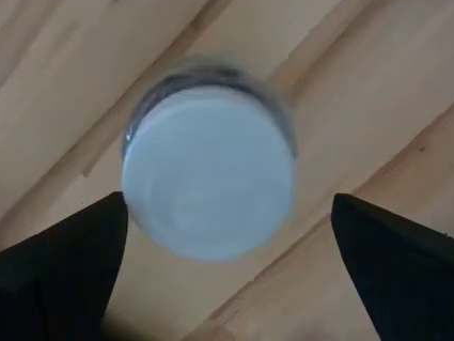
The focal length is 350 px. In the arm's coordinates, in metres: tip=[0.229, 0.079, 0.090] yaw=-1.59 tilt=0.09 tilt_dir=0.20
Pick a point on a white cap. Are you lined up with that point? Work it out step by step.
White cap: at (208, 183)
Going straight down, the gripper lands at: (237, 212)
Error right in the image ≈ -0.008 m
Error up in the image ≈ 0.014 m
Image right, in the arm's axes = (cos(yaw), sin(yaw)) = (cos(-1.59), sin(-1.59)) = (-0.019, -1.000)
Image up, in the arm's axes = (-sin(yaw), cos(yaw)) = (1.000, -0.019)
Move = error right × image right + error up × image up = -0.008 × (-0.019, -1.000) + 0.014 × (1.000, -0.019) = (0.014, 0.008) m
Target = tip + move = (0.229, 0.079) + (0.014, 0.008) = (0.243, 0.087) m
Distance to move = √(0.014² + 0.008²) = 0.016 m
Lined up (within 0.02 m)? 0.016 < 0.02, so yes
